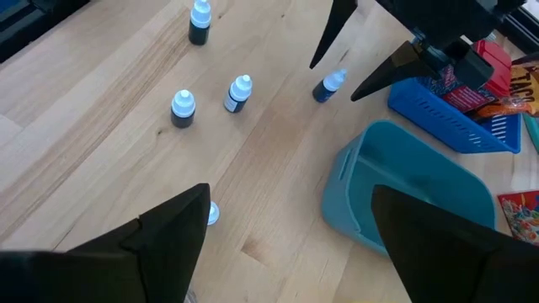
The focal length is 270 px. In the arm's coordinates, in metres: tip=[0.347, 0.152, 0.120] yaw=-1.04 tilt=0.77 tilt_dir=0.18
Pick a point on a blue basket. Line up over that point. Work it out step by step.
Blue basket: at (491, 137)
Where the gripper would land: (229, 224)
Gap right in the image ≈ 0.269 m
Gap up in the image ≈ 0.093 m
Image right, in the arm's axes = (cos(yaw), sin(yaw)) = (cos(-1.04), sin(-1.04)) = (0.506, -0.862)
Image up, in the arm's axes = (-sin(yaw), cos(yaw)) = (0.862, 0.506)
Move = gap right × image right + gap up × image up = 0.269 × (0.506, -0.862) + 0.093 × (0.862, 0.506) = (0.216, -0.185) m
Target = tip + move = (0.347, 0.152) + (0.216, -0.185) = (0.563, -0.033) m
Distance to move = √(0.216² + (-0.185)²) = 0.284 m
Lined up to begin with (within 0.02 m)? 0.284 ≥ 0.02, so no
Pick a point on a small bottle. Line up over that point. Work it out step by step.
Small bottle: at (330, 84)
Where the gripper would land: (229, 224)
Gap right in the image ≈ 0.089 m
Gap up in the image ≈ 0.136 m
Image right, in the arm's axes = (cos(yaw), sin(yaw)) = (cos(-1.04), sin(-1.04)) = (0.506, -0.862)
Image up, in the arm's axes = (-sin(yaw), cos(yaw)) = (0.862, 0.506)
Move = gap right × image right + gap up × image up = 0.089 × (0.506, -0.862) + 0.136 × (0.862, 0.506) = (0.162, -0.008) m
Target = tip + move = (0.347, 0.152) + (0.162, -0.008) = (0.509, 0.144) m
Distance to move = √(0.162² + (-0.008)²) = 0.162 m
Lined up to begin with (within 0.02 m)? 0.162 ≥ 0.02, so no
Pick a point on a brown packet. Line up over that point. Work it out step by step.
Brown packet: at (520, 102)
Where the gripper would land: (229, 224)
Gap right in the image ≈ 0.309 m
Gap up in the image ≈ 0.135 m
Image right, in the arm's axes = (cos(yaw), sin(yaw)) = (cos(-1.04), sin(-1.04)) = (0.506, -0.862)
Image up, in the arm's axes = (-sin(yaw), cos(yaw)) = (0.862, 0.506)
Move = gap right × image right + gap up × image up = 0.309 × (0.506, -0.862) + 0.135 × (0.862, 0.506) = (0.273, -0.198) m
Target = tip + move = (0.347, 0.152) + (0.273, -0.198) = (0.620, -0.046) m
Distance to move = √(0.273² + (-0.198)²) = 0.337 m
Lined up to begin with (within 0.02 m)? 0.337 ≥ 0.02, so no
